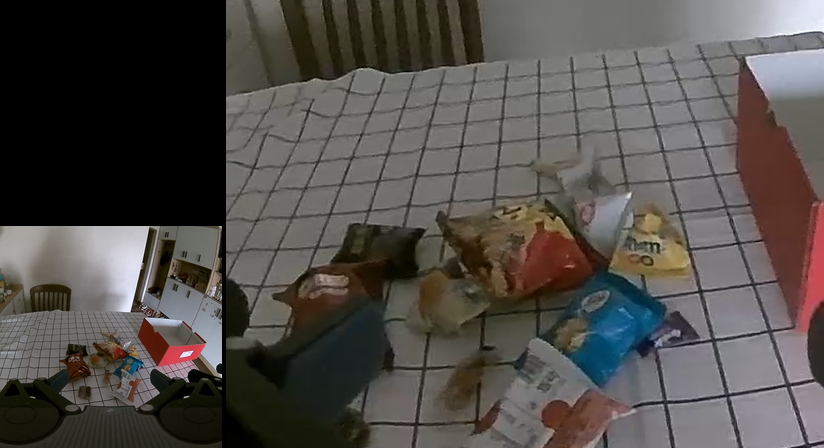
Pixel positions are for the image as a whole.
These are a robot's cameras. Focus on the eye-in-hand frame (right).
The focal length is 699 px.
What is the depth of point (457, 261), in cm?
47.0
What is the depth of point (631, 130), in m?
0.673
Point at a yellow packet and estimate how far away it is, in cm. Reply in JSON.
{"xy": [648, 244], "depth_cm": 48.8}
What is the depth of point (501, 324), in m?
0.464
